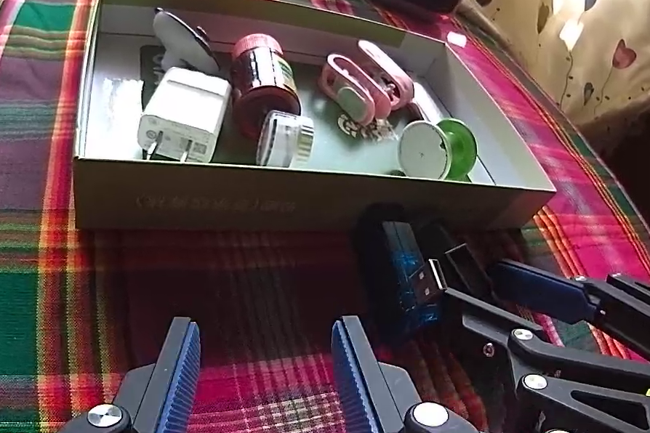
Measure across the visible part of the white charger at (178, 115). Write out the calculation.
Real size ≈ 3.2 cm
Opposite edges: (146, 106), (219, 128)
Apparent size = √((219 - 146)² + (128 - 106)²) = 76 px
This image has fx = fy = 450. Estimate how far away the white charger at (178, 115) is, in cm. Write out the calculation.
Distance from the camera = focal length · real size / apparent size = 450 · 3.2 / 76 = 18.9 cm
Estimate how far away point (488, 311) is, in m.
0.14
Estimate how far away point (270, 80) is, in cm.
19.2
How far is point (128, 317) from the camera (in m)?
0.14
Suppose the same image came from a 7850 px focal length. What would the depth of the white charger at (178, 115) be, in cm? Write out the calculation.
Distance from the camera = focal length · real size / apparent size = 7850 · 3.2 / 76 = 330.5 cm
